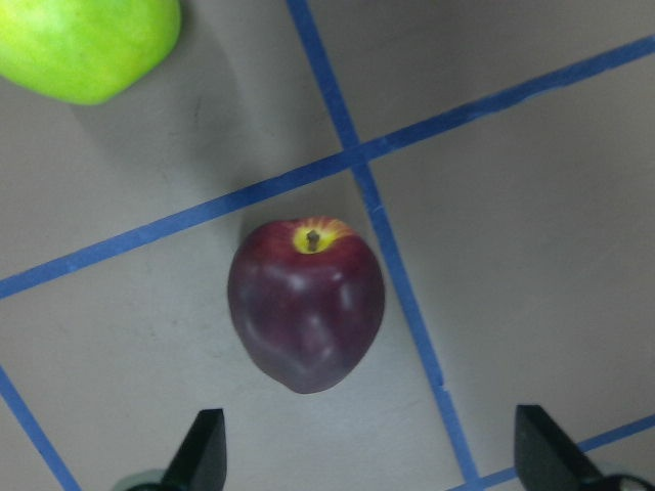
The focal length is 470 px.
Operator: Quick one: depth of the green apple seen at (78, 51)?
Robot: 17.7cm.
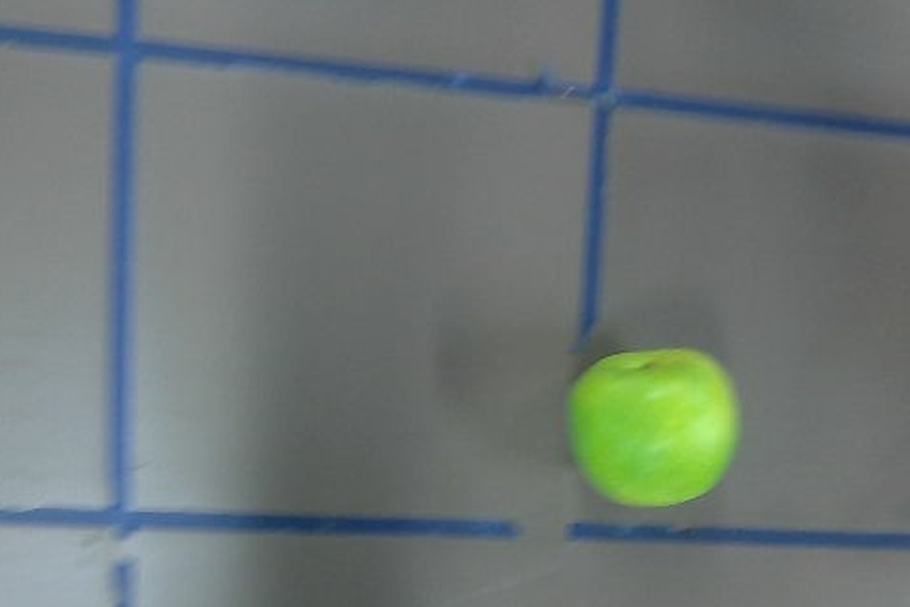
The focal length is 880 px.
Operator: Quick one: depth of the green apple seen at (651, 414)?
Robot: 41.1cm.
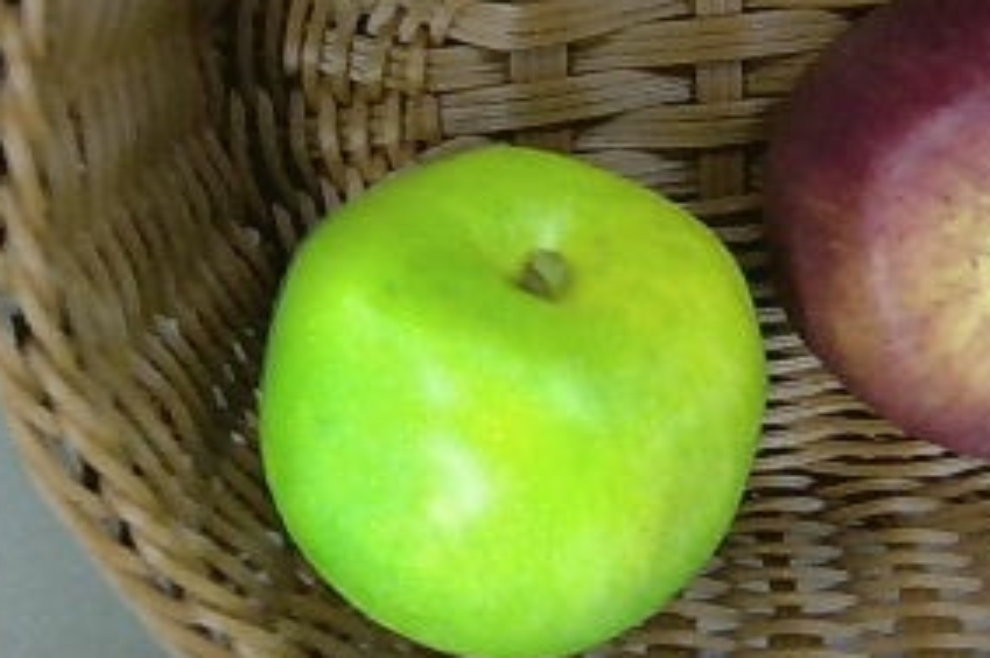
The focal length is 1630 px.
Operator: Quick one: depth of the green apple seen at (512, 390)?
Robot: 24.5cm.
